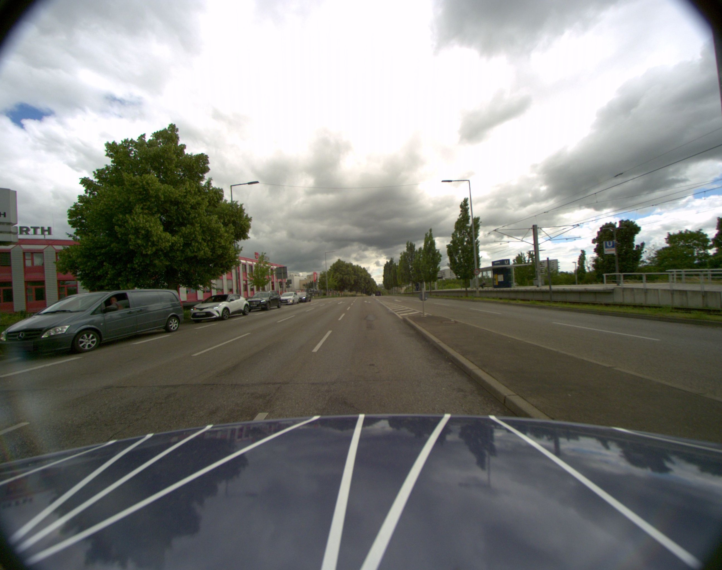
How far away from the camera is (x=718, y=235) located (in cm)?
2952

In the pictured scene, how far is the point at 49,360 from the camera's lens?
23.8ft

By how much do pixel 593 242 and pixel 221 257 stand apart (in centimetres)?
5519

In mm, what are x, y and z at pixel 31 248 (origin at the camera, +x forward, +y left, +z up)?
(24533, 31983, 3772)

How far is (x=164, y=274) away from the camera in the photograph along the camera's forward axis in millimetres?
16809

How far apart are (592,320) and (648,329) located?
2.21m

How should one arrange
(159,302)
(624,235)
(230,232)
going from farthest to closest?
(624,235) → (230,232) → (159,302)

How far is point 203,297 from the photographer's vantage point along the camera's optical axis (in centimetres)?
3494

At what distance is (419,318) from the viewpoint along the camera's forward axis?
38.0ft

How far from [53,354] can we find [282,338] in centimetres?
579

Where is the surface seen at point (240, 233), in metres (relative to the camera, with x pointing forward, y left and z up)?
(18.09, 8.71, 3.87)

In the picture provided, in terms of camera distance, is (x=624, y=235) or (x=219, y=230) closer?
(x=219, y=230)

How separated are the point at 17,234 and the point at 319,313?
19169 mm

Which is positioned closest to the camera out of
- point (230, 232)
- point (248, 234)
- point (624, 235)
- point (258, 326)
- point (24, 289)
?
point (258, 326)

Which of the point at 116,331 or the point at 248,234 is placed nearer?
the point at 116,331

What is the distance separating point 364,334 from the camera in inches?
351

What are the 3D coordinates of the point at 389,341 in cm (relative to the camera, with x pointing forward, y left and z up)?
(775, -82, -162)

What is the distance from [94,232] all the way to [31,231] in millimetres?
22570

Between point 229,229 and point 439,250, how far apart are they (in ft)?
93.6

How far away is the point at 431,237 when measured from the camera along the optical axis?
121 feet

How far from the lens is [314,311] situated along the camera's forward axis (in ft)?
62.8

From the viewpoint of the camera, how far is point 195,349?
25.0ft

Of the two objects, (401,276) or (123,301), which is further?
(401,276)
